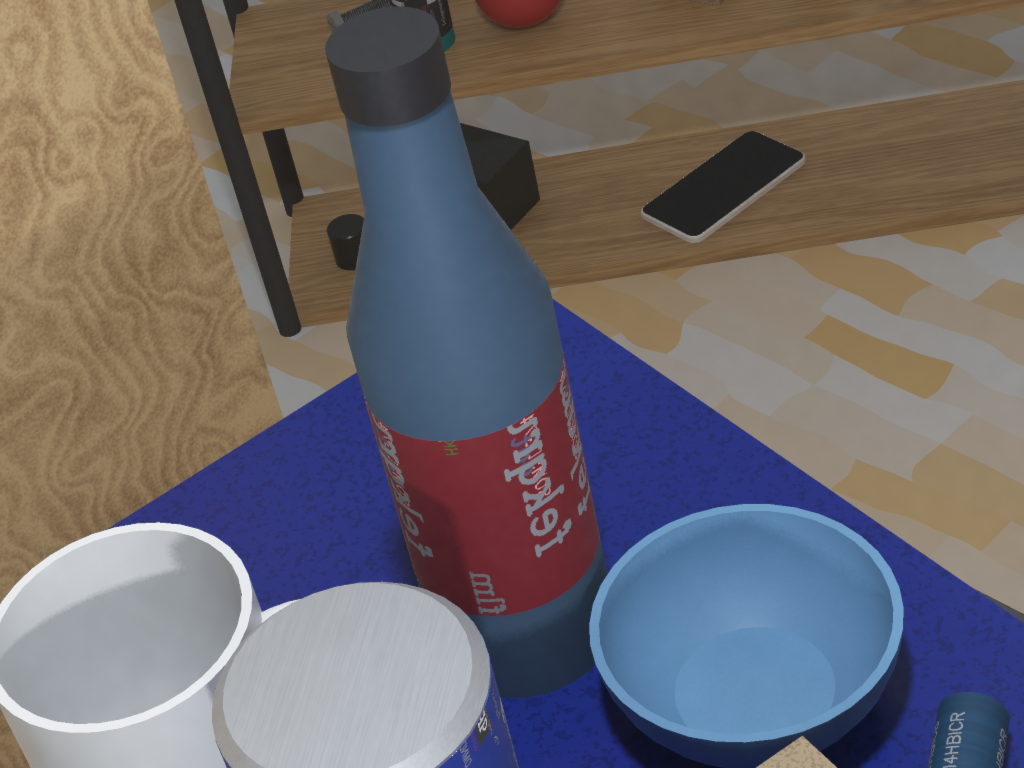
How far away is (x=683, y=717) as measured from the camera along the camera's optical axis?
656 millimetres

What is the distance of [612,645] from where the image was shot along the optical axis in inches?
25.74

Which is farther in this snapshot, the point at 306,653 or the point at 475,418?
the point at 475,418

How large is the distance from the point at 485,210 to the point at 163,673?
20.1 centimetres

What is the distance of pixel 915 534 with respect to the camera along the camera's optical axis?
5.496ft

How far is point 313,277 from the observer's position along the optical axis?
2.023 m

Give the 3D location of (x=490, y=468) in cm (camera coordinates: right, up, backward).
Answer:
(-0.6, -2.4, -61.0)

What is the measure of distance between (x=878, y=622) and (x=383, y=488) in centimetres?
19.7

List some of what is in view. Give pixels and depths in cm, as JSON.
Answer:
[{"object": "bowl", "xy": [747, 632], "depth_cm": 67.7}, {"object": "bottle", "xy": [463, 367], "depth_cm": 58.5}]

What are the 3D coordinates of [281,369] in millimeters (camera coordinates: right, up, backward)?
(-212, 13, -1954)

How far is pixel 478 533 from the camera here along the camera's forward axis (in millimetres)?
627

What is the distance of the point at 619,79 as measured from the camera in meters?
2.211

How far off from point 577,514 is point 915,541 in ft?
3.515

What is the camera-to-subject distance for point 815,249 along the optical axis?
6.412 feet

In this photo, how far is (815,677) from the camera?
659mm

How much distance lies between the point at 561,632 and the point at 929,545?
3.444 ft

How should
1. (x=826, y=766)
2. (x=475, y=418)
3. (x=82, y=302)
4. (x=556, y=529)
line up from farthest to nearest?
1. (x=82, y=302)
2. (x=556, y=529)
3. (x=475, y=418)
4. (x=826, y=766)

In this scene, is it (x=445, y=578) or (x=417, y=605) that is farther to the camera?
(x=445, y=578)
